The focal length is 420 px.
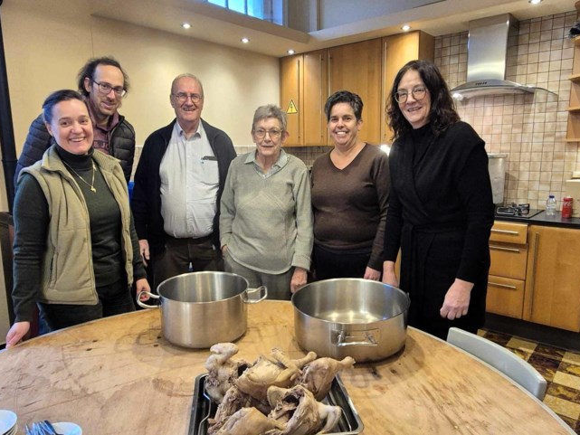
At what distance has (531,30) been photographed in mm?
3207

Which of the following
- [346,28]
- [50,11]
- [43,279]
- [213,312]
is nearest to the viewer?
[213,312]

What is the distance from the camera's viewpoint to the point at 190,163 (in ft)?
7.03

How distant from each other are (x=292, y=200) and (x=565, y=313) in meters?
2.20

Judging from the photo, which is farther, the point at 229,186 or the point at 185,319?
the point at 229,186

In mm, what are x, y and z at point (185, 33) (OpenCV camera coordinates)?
(-906, -1584, 3587)

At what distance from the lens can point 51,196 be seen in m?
1.35

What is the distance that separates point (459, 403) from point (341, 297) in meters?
0.46

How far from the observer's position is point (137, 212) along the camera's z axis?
219 cm

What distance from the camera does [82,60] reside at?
304 cm

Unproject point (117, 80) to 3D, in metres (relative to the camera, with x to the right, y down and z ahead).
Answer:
(-0.81, -0.64, 1.94)

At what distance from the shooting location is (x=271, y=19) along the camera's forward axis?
442 centimetres

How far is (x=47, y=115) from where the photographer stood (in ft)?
4.72

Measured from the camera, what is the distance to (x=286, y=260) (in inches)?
71.2

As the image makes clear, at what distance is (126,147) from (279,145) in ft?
2.69

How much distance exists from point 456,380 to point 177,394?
641 mm

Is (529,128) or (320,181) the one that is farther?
(529,128)

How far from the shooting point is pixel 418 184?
1487 mm

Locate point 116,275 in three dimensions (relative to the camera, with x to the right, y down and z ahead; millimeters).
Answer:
(-643, 214, 1537)

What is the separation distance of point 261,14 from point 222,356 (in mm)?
4277

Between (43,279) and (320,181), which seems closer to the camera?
(43,279)

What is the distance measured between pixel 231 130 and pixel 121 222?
2.76 metres

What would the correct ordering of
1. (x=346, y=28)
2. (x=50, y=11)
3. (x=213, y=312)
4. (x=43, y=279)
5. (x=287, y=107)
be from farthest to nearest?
1. (x=287, y=107)
2. (x=346, y=28)
3. (x=50, y=11)
4. (x=43, y=279)
5. (x=213, y=312)
